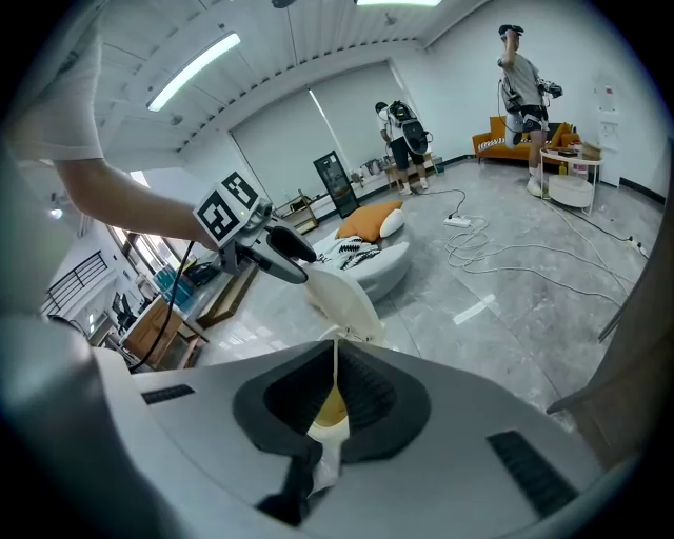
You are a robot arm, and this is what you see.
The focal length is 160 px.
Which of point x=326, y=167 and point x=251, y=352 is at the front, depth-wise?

point x=251, y=352

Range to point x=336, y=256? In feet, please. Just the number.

3.4

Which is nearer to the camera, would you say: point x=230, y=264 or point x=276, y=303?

point x=230, y=264

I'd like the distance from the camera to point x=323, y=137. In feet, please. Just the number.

8.6

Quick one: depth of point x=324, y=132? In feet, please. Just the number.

8.4

